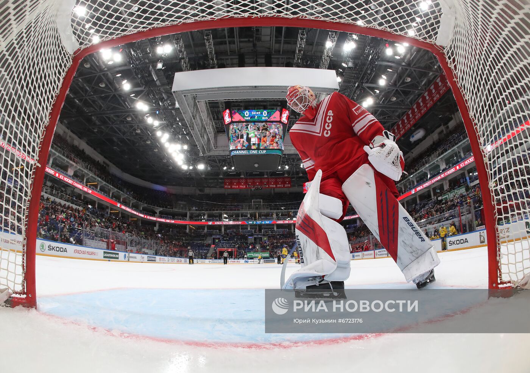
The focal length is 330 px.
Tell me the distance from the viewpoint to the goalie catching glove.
Along the camera's viewing axis, the goalie catching glove is 213 centimetres out.

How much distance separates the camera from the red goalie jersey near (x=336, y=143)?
The distance between the lens and the red goalie jersey near (x=336, y=143) is 235 centimetres.

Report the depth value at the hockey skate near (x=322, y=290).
The hockey skate near (x=322, y=290) is at a depth of 188 centimetres.

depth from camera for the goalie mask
The goalie mask is at a depth of 243 centimetres.

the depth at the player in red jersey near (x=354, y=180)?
The estimated depth of the player in red jersey near (x=354, y=180) from the camera is 223 centimetres.

